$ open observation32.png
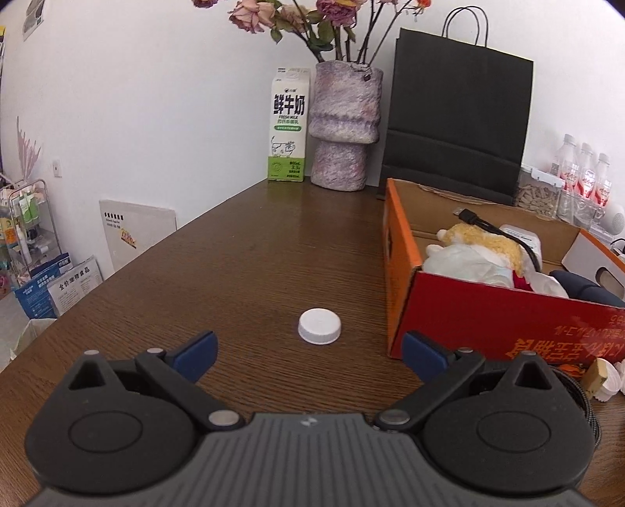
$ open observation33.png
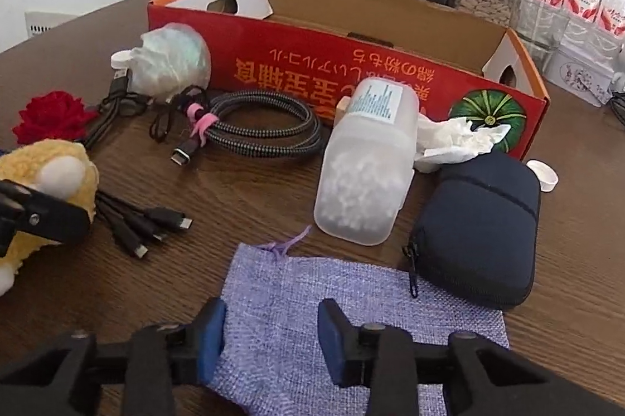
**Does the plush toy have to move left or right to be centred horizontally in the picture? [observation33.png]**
right

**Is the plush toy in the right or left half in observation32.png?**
right

